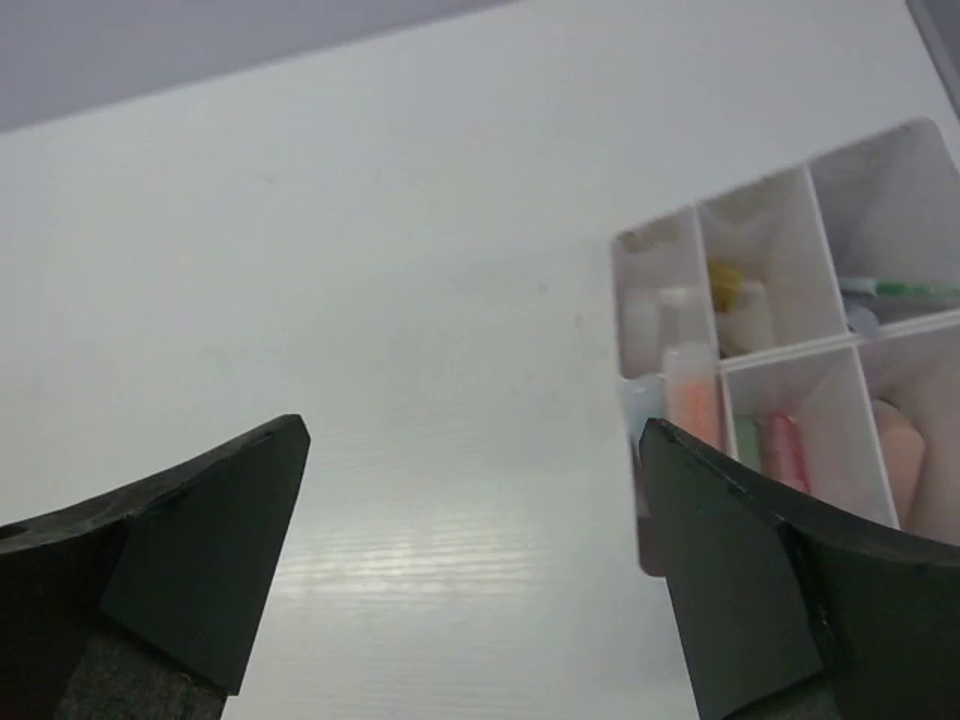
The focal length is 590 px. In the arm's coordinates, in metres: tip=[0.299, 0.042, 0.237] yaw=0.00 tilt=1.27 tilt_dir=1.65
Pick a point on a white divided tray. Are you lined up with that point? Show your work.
White divided tray: pixel (872, 209)
Spot straight below the gripper: (577, 526)
Gap right in the image ≈ 0.167 m
Gap up in the image ≈ 0.143 m
Image right, in the arm's axes = (cos(yaw), sin(yaw)) = (cos(0.00), sin(0.00)) = (1.000, 0.000)
Image up, in the arm's axes = (-sin(yaw), cos(yaw)) = (0.000, 1.000)
Move = gap right * image right + gap up * image up = 0.167 * (1.000, 0.000) + 0.143 * (0.000, 1.000) = (0.167, 0.143) m
Goal = tip + move = (0.299, 0.042) + (0.167, 0.143) = (0.466, 0.185) m
Distance to move = sqrt(0.167^2 + 0.143^2) = 0.220 m
Lined up (within 0.02 m)? 0.220 >= 0.02, so no
